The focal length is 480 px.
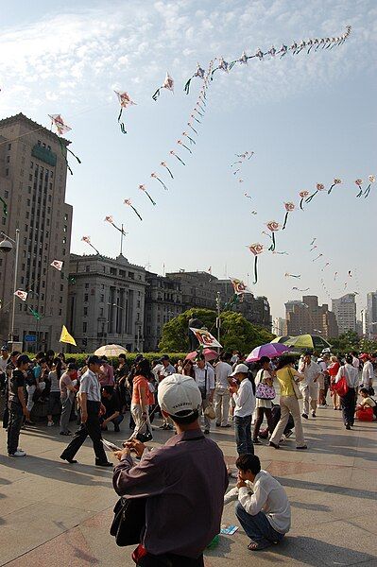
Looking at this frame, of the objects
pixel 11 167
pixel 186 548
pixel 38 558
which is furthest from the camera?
pixel 11 167

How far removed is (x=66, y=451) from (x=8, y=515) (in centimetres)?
249

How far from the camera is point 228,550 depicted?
4602 mm

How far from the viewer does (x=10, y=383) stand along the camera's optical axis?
8.59m

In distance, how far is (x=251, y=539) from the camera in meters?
4.75

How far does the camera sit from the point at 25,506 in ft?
18.8

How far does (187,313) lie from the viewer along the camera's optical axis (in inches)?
2564

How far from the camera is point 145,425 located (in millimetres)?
8586

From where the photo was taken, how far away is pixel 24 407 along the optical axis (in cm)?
838

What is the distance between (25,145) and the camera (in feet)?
244

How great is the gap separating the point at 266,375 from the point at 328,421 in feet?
13.9

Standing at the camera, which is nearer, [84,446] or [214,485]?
[214,485]

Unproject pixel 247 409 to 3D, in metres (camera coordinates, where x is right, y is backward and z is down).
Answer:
(0.98, -8.02, 2.10)

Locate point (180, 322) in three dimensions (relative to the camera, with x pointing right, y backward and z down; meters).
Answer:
(-0.97, -61.94, 5.04)

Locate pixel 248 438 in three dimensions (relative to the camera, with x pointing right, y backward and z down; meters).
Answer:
(0.98, -7.90, 2.55)

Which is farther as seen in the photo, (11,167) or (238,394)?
(11,167)

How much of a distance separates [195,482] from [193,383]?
0.55m

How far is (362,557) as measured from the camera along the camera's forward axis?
4.45 meters

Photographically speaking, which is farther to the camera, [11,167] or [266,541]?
[11,167]

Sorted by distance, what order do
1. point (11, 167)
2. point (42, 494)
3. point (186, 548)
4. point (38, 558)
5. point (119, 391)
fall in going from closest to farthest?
1. point (186, 548)
2. point (38, 558)
3. point (42, 494)
4. point (119, 391)
5. point (11, 167)

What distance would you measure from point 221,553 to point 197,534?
7.88 ft

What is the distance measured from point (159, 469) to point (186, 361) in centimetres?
919

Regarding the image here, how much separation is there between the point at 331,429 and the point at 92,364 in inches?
262
